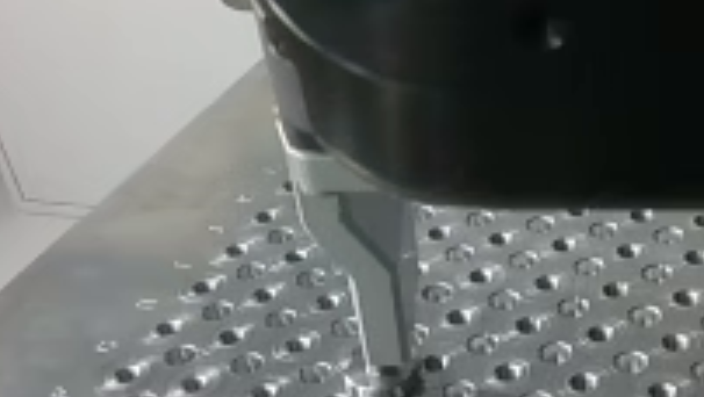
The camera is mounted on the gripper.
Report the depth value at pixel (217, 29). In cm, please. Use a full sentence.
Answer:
The distance from the camera to pixel (217, 29) is 150.0 centimeters.
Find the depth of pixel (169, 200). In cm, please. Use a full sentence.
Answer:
Along the camera's viewing axis, pixel (169, 200) is 37.5 centimeters out.
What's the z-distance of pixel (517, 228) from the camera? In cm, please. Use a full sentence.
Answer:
The depth of pixel (517, 228) is 32.6 centimeters.
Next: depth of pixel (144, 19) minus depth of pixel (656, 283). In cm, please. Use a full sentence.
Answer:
The distance from the camera to pixel (144, 19) minus the distance to pixel (656, 283) comes out to 125.1 centimeters.
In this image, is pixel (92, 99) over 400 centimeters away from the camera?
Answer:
No
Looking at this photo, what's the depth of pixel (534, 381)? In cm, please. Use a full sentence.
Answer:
The picture puts pixel (534, 381) at a depth of 26.3 centimeters.
